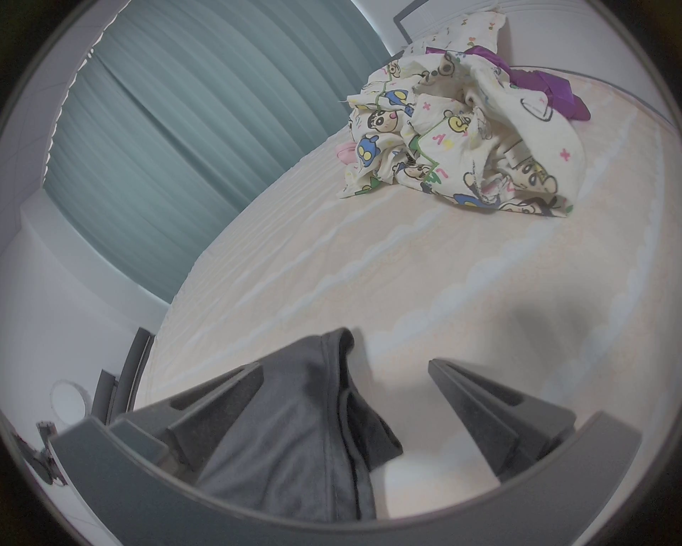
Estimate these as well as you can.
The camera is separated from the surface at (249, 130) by 999 mm.
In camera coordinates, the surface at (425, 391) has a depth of 84 mm.
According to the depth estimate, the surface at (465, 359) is 82 mm from the camera.
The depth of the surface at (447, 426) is 68 mm.
